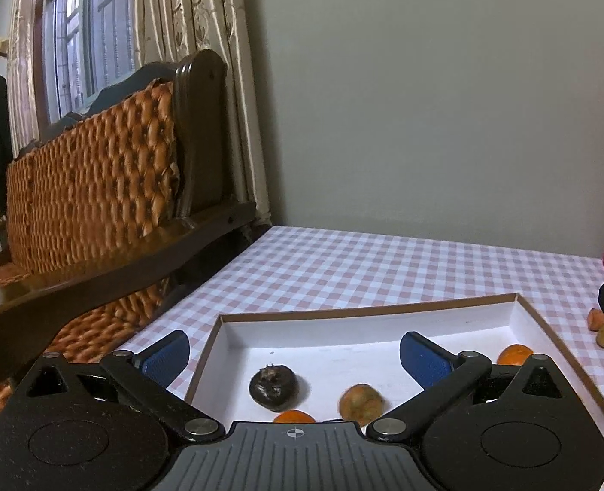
Of the woven cushion at <103, 166> and the dark wrinkled fruit at <272, 387>, is the latter farther from the camera? Reply YES or NO. NO
Along the camera's optical axis, how much farther is pixel <79, 51> than pixel <326, 62>? 16.4 inches
What's the 3D distance the dark wrinkled fruit at <272, 387> to the woven cushion at <103, 166>? 27.3 inches
how far apart pixel <326, 62> and the brownish fruit at <360, 402> 23.2 inches
Is distance camera to the brownish fruit at <360, 402> smaller than 4 inches? Reply YES or NO. NO
